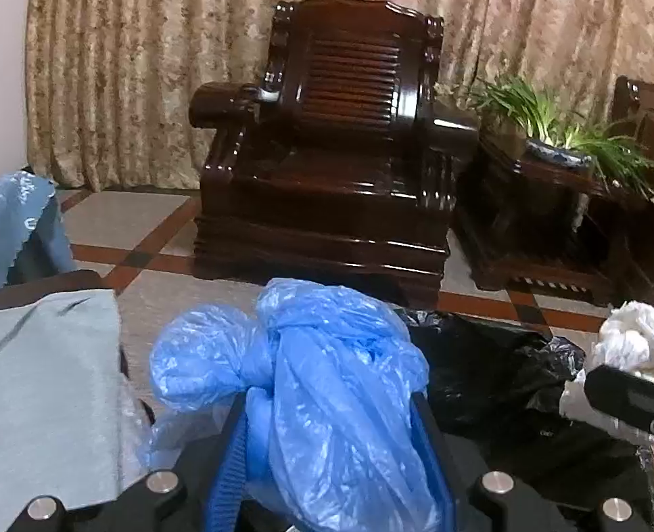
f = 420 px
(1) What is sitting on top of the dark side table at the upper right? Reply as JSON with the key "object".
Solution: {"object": "potted plant"}
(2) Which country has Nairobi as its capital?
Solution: Kenya
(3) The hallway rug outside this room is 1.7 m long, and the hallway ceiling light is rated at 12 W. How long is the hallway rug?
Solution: The hallway rug is 1.7 m long.
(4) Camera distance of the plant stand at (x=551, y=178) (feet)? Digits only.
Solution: 4.1
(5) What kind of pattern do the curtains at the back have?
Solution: The curtains have a mottled, floral-looking pattern in tan and brown tones.
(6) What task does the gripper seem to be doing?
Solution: Handling a plastic bag
